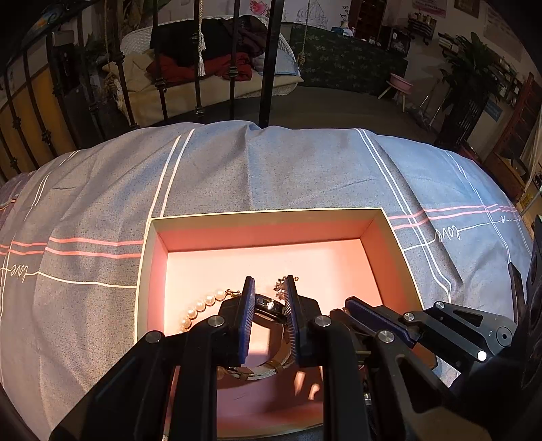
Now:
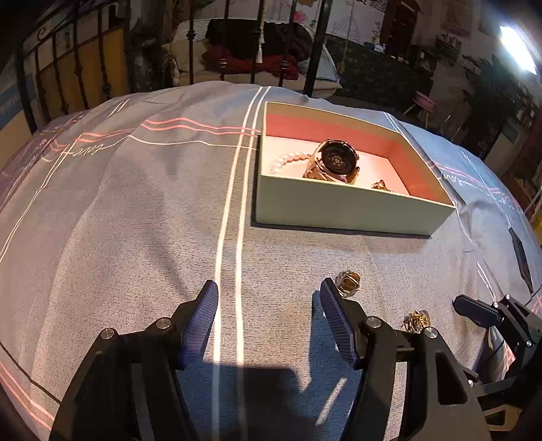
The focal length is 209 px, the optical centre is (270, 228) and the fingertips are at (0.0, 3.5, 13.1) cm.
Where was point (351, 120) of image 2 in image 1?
[295, 215]
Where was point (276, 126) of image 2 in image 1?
[182, 239]
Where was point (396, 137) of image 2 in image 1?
[373, 214]
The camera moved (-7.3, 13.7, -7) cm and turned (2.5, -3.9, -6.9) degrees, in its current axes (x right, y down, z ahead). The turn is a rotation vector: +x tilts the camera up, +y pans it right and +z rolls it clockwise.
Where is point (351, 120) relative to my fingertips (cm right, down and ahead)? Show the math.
In image 1: (295, 215)
Lens distortion: too large to triangulate
Depth: about 22.8 cm
Right of the camera: about 10.3 cm
Down from the camera: about -13.9 cm
From the fingertips = (right, down, depth) - fingertips = (10.3, -13.9, 22.8) - (0.0, 3.5, 13.1) = (10.3, -17.4, 9.7) cm
Would closing now pinch that exact spot? no
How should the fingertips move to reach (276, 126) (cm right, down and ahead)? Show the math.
In image 1: (182, 239)
Lens distortion: too large to triangulate
Depth: about 24.0 cm
Right of the camera: about 0.8 cm
Down from the camera: about -12.9 cm
From the fingertips = (right, down, depth) - fingertips = (0.8, -12.9, 24.0) - (0.0, 3.5, 13.1) = (0.8, -16.4, 10.9) cm
Would closing now pinch that exact spot? no
